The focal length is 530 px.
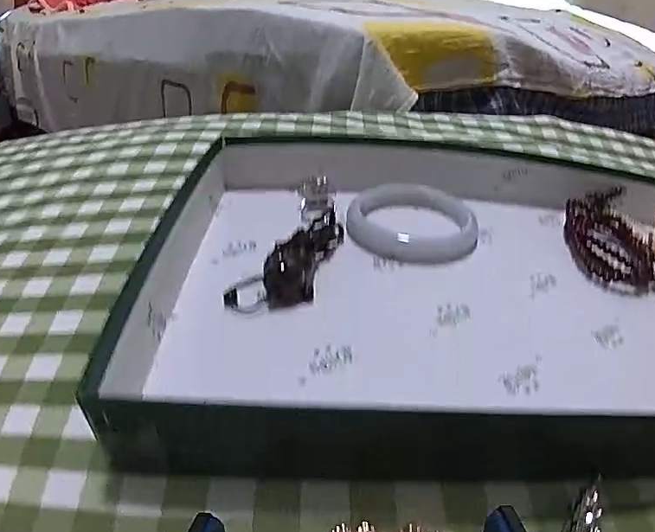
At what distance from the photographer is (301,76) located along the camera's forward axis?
621 mm

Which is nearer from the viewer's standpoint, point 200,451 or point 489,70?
point 200,451

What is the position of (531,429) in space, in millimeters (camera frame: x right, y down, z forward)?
(57, 43, 134)

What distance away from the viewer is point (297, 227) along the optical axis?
0.28 metres

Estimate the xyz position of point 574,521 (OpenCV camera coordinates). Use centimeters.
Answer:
(7.5, 7.4, 13.4)

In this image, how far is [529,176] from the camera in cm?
31.1

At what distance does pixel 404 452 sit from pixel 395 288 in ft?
0.34

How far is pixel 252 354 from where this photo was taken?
199mm

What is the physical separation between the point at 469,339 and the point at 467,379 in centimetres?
2.3

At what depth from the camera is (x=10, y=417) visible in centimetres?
17.2

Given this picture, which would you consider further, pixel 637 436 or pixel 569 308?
pixel 569 308

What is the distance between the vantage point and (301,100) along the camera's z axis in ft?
2.08

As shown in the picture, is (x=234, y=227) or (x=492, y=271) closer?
(x=492, y=271)

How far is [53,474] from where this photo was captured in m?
0.15

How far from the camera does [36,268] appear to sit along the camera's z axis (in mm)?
257

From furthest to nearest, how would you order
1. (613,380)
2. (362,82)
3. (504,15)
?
(504,15) → (362,82) → (613,380)

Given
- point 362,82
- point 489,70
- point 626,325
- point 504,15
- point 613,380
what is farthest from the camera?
point 504,15

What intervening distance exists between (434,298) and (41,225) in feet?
0.79

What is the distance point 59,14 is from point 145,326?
176.7 cm

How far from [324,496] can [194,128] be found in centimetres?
35.6

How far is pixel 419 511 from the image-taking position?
0.474 ft

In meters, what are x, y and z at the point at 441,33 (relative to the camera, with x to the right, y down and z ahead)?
(0.134, -0.296, 0.608)

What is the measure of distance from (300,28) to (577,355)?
53.3 cm
